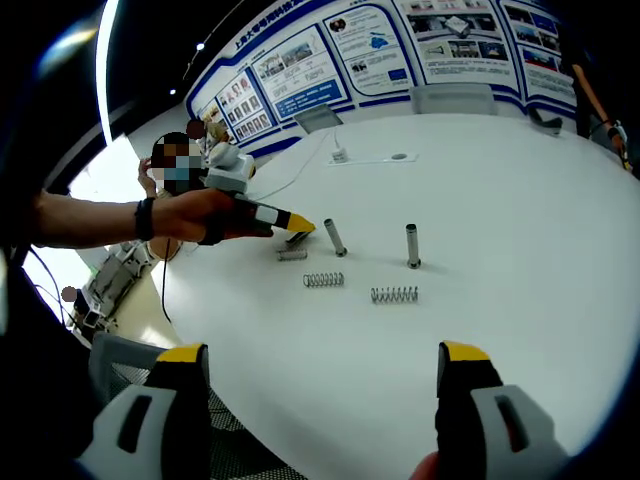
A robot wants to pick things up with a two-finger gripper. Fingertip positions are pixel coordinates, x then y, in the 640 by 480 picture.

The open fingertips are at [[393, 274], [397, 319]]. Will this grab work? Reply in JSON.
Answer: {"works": false, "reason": "blocked"}

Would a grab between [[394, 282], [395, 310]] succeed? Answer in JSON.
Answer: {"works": true}

